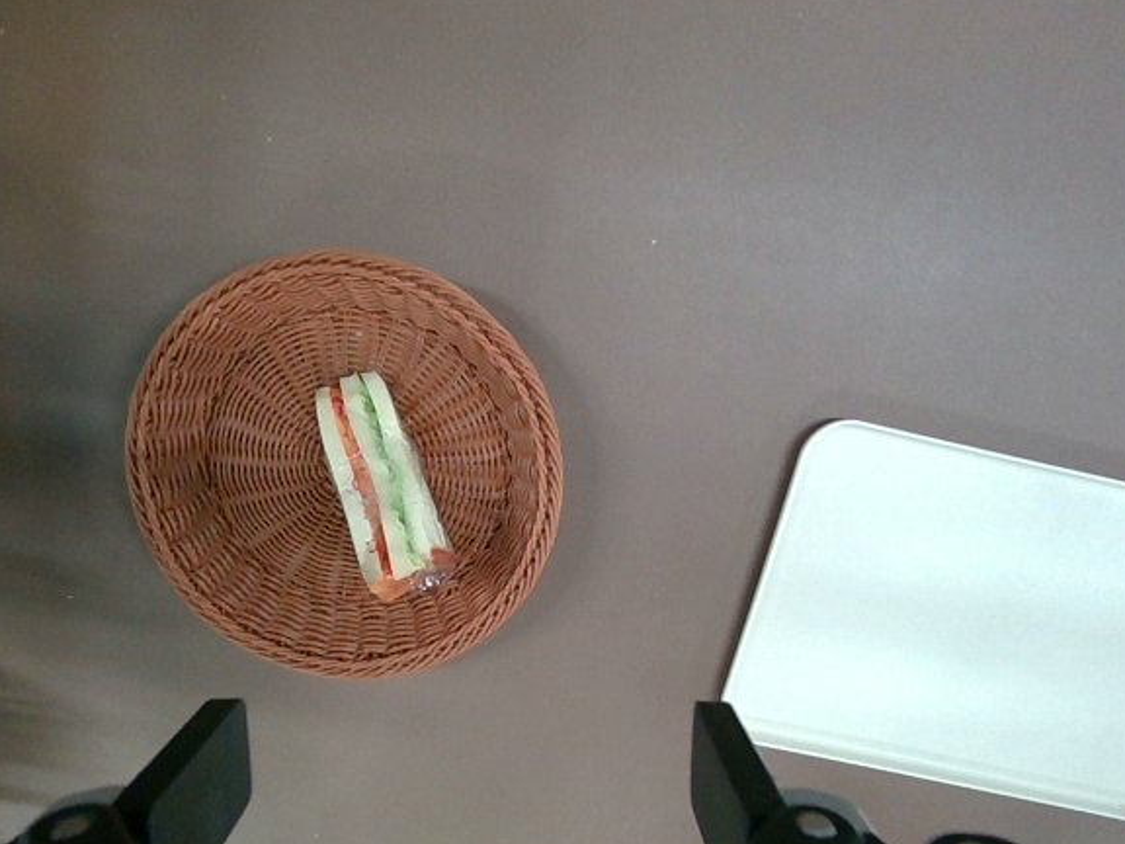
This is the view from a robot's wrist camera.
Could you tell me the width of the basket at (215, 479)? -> 11.5 in.
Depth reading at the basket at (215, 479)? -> 21.8 in.
